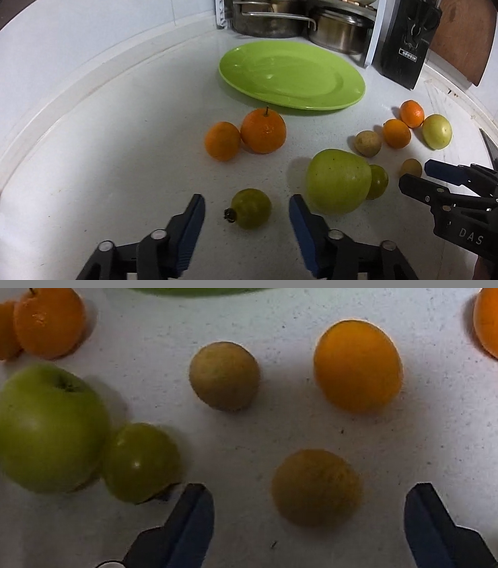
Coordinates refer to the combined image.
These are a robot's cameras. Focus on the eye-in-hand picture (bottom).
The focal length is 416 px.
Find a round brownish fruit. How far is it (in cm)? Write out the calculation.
Location: (317, 487)
Opposite edges: (283, 462), (348, 518)
Span in the image = √((348 - 283)² + (518 - 462)²) = 86 px
Physical span ≈ 2.7 cm
Distance = focal length × physical span / span in the image = 416 × 2.7 / 86 = 13.1 cm
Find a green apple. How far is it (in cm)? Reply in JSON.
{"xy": [49, 428], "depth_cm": 11.9}
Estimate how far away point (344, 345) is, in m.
0.148
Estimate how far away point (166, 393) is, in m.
0.173
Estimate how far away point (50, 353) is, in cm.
18.0
